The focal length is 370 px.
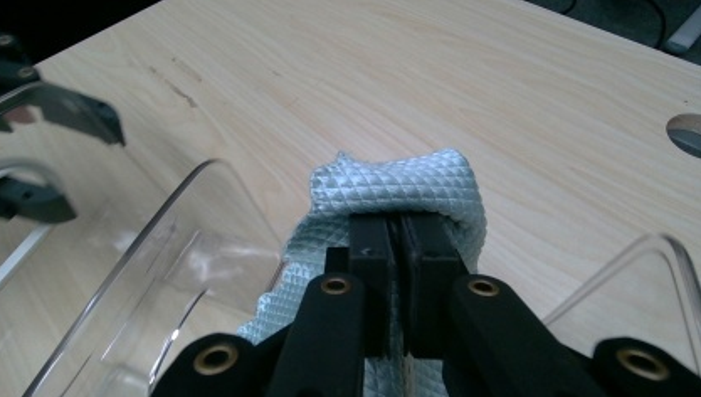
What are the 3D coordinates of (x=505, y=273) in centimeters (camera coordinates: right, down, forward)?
(10.2, 4.9, 23.9)

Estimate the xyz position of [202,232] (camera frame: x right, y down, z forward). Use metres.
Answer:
(-0.111, 0.026, 0.273)

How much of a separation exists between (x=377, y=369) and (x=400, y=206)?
0.040 m

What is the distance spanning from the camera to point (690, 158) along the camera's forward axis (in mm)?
276

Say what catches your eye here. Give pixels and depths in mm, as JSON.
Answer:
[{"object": "cloth", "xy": [399, 189], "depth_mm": 94}]

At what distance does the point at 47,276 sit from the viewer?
26.2 centimetres

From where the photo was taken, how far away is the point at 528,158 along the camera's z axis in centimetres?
28.8

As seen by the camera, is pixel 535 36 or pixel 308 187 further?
pixel 535 36

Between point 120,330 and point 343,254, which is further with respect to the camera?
point 120,330

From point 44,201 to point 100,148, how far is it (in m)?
0.210

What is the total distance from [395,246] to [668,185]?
282 mm

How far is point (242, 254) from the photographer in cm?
26.1

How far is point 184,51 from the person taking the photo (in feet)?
1.307

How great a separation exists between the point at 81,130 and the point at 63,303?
0.139m

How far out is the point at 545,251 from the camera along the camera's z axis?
24.5 centimetres

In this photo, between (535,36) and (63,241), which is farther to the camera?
(535,36)

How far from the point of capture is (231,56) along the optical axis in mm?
387

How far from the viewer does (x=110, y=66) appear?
0.394m
